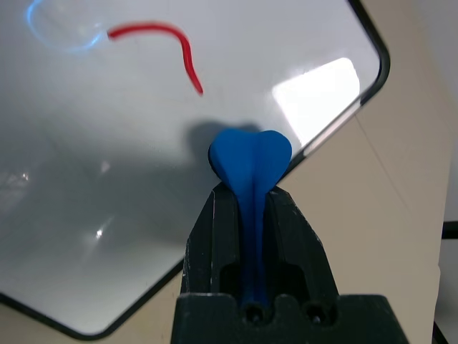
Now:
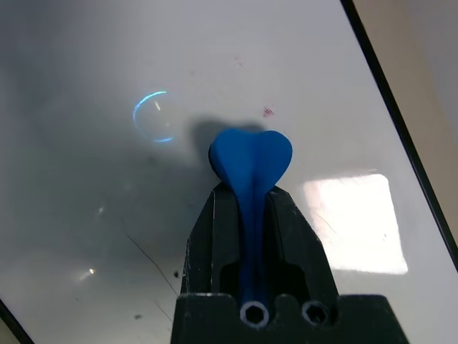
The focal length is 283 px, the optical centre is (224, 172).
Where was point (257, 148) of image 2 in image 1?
moved
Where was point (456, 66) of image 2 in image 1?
out of view
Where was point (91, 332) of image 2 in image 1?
out of view
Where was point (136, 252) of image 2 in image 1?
out of view
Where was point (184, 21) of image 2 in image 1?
out of view
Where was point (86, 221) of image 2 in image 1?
out of view
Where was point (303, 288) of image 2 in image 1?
on the gripper
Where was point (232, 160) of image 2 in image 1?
moved
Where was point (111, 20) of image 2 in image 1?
out of view
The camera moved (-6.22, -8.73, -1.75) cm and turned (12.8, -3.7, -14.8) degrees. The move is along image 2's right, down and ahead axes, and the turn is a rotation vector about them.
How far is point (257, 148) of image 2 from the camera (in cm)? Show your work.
In image 1: it moved, so can't triangulate
Depth by eye ≈ 11.0 cm
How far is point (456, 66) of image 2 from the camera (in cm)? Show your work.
In image 1: out of view, so can't triangulate
Depth by eye ≈ 12.3 cm
